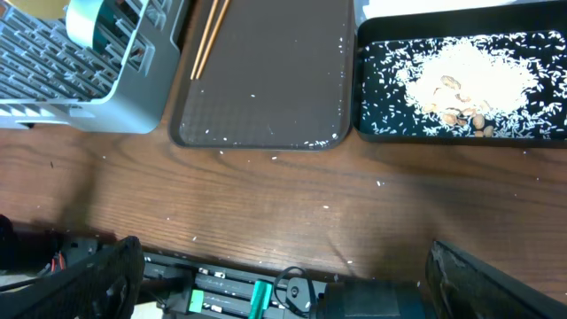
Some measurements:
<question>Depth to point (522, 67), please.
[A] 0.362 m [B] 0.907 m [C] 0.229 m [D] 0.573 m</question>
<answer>[A]</answer>
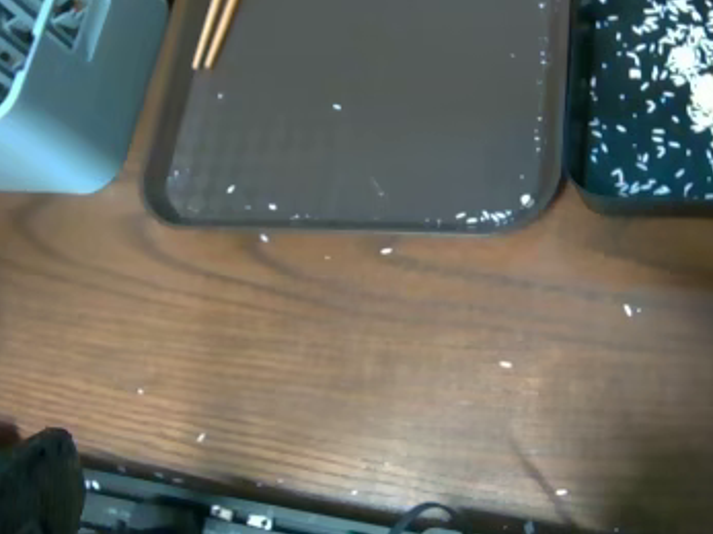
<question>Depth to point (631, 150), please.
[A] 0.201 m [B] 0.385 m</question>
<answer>[B]</answer>
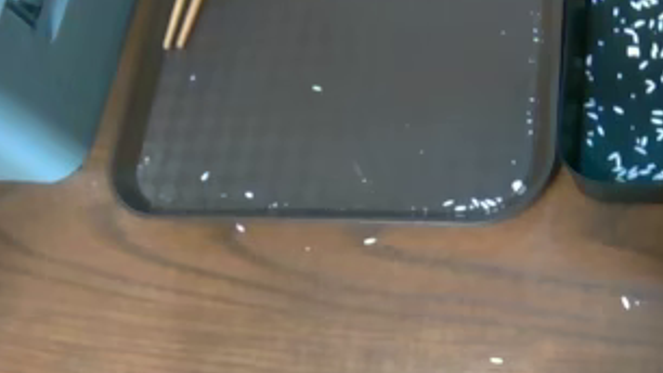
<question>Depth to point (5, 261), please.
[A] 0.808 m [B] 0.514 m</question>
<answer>[B]</answer>
